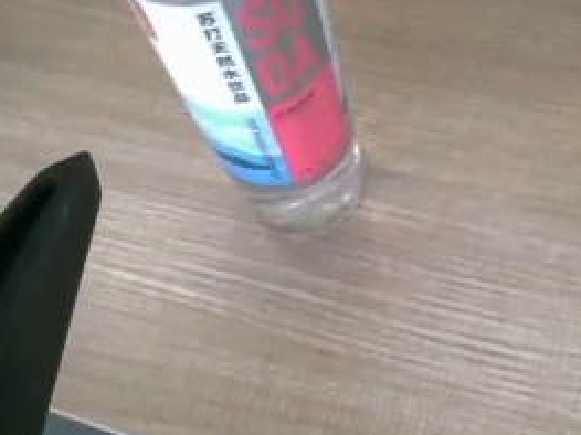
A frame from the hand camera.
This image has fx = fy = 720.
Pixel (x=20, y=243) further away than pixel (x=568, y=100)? no
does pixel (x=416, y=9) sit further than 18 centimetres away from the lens yes
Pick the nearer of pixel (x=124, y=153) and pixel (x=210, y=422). pixel (x=210, y=422)
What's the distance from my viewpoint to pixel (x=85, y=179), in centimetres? 12.5 centimetres
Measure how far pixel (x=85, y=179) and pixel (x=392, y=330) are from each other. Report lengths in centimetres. 20.3 centimetres
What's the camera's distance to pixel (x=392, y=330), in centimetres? 30.4 centimetres
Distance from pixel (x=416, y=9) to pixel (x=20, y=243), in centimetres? 32.0 centimetres
